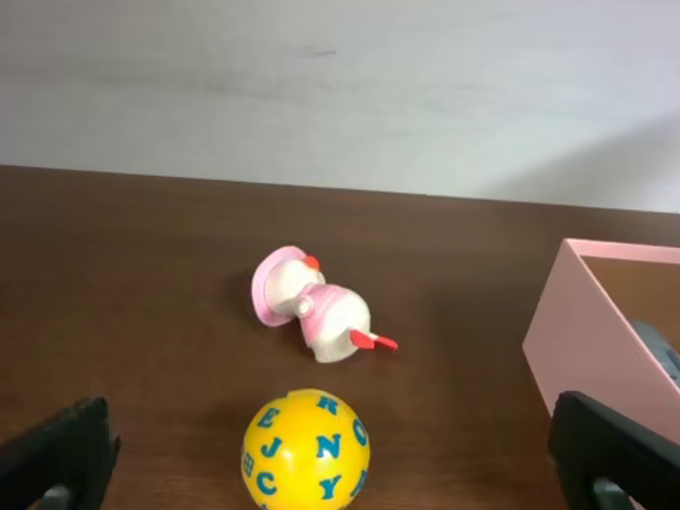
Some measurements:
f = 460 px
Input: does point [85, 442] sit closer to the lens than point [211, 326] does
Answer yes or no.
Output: yes
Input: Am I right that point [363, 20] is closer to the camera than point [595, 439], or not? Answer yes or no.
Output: no
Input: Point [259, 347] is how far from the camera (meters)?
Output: approx. 0.352 metres
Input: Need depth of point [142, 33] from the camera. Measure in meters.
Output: approx. 0.530 metres
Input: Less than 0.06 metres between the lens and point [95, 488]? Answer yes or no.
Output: no
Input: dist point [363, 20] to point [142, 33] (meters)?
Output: approx. 0.256 metres
